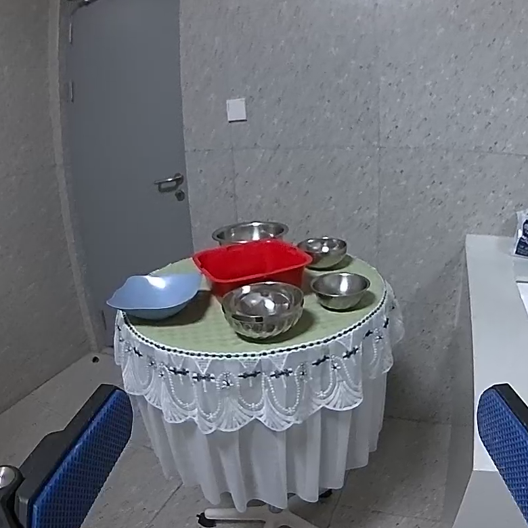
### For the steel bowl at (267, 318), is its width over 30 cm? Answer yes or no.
No

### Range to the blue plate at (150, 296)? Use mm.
Roughly 798 mm.

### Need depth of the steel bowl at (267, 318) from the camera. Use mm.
644 mm.

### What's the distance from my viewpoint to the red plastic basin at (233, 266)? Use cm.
93.2 cm from the camera.

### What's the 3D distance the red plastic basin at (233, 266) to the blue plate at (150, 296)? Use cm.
That's roughly 21.0 cm.

